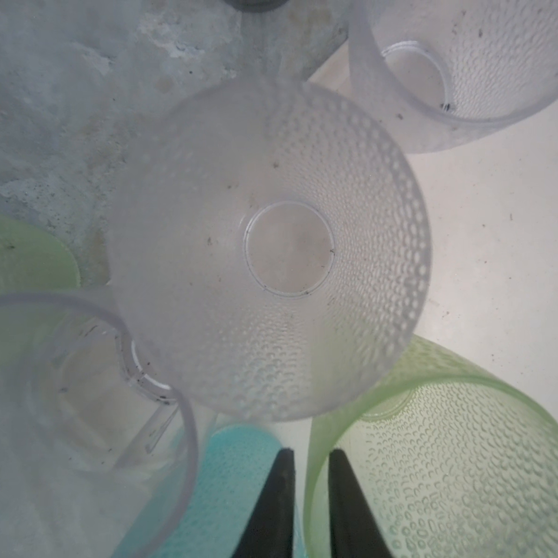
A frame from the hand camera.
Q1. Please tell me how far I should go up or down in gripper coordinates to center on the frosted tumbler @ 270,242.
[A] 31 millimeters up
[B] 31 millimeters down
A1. A

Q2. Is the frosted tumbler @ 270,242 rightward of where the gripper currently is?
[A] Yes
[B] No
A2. B

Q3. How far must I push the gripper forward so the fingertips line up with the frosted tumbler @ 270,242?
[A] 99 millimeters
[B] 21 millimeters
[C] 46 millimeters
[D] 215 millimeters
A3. A

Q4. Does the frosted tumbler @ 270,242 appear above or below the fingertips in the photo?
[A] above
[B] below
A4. A

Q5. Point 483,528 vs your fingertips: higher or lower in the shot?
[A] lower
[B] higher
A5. A

